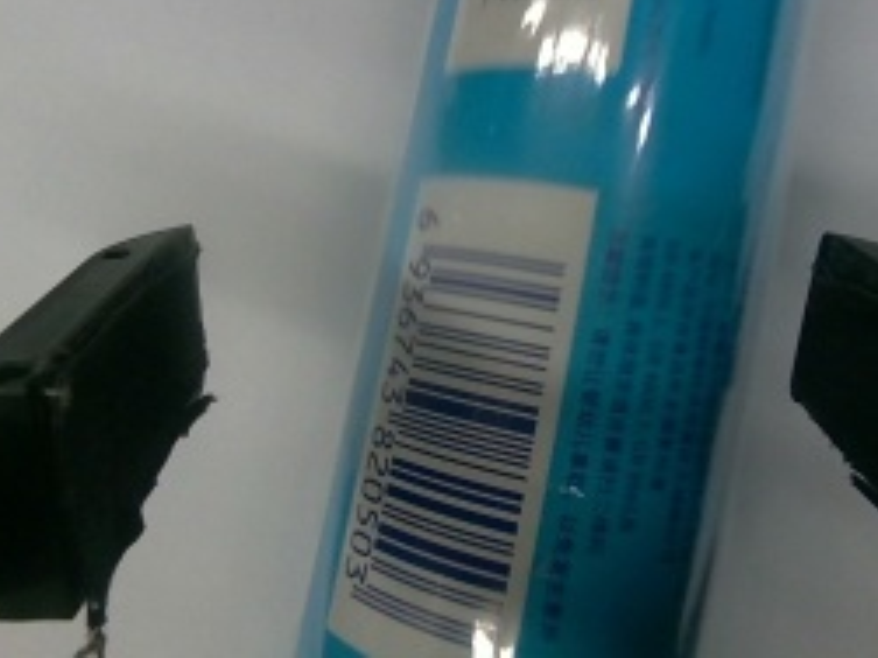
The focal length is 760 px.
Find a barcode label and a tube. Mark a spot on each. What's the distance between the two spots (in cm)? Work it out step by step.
Barcode label: at (477, 411), depth ≈ 9.3 cm
Tube: at (610, 134), depth ≈ 9.4 cm
Difference across the image ≈ 3.8 cm
Depth difference = 9.4 − 9.3 = 0.1 cm
Distance = √(difference across the image² + depth difference²) = √(3.8² + 0.1²) = 3.8 cm
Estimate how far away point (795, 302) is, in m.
0.148
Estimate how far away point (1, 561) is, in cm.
6.6
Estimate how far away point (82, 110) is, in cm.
16.8
